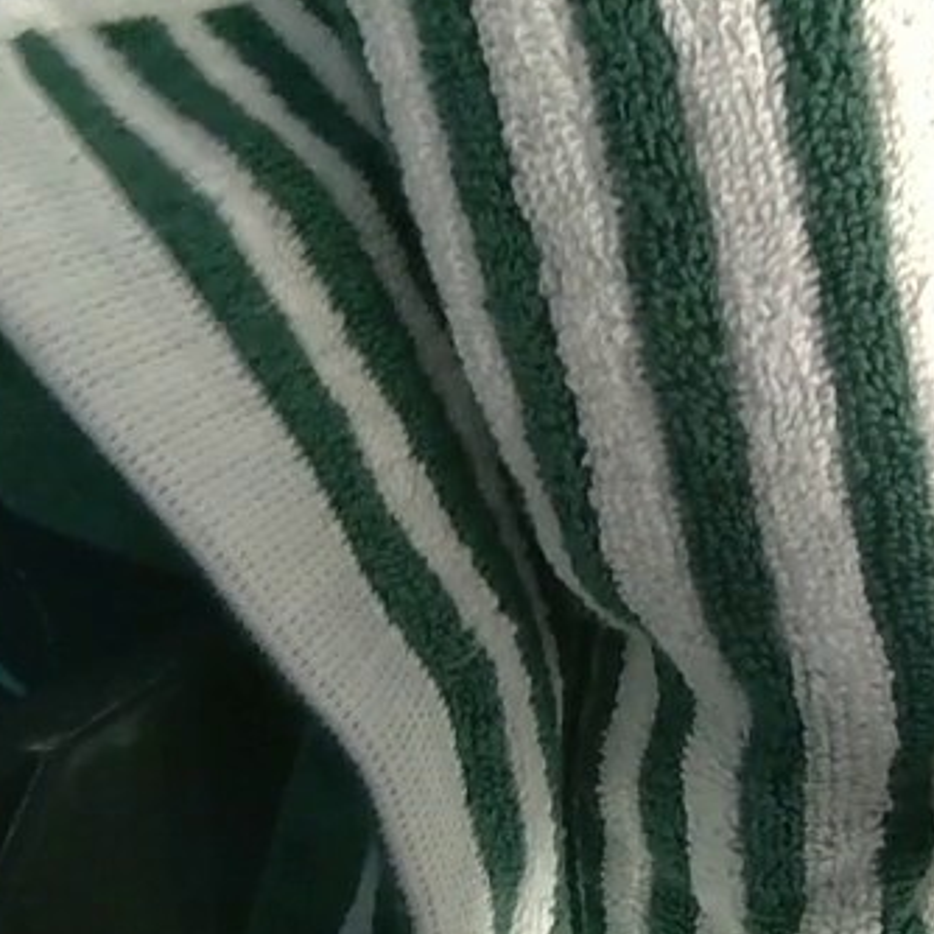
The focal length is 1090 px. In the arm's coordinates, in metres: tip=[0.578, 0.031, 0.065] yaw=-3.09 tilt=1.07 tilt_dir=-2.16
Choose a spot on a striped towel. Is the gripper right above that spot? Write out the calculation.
Striped towel: pixel (546, 258)
Going straight down, the gripper lands at: (437, 568)
Offset right in the picture ≈ -0.051 m (measured parallel to the ground, though from here the point appears right of the landing spot)
Offset up in the picture ≈ 0.041 m
Picture right, in the arm's axes = (cos(yaw), sin(yaw)) = (cos(-3.09), sin(-3.09)) = (-0.999, -0.052)
Picture up, in the arm's axes = (-sin(yaw), cos(yaw)) = (0.052, -0.999)
Move = offset right × picture right + offset up × picture up = -0.051 × (-0.999, -0.052) + 0.041 × (0.052, -0.999) = (0.053, -0.038) m
New position = tip + move = (0.578, 0.031) + (0.053, -0.038) = (0.631, -0.007) m
Length of the move = √(0.053² + (-0.038)²) = 0.065 m
Lined up (within 0.02 m)? 0.065 ≥ 0.02, so no
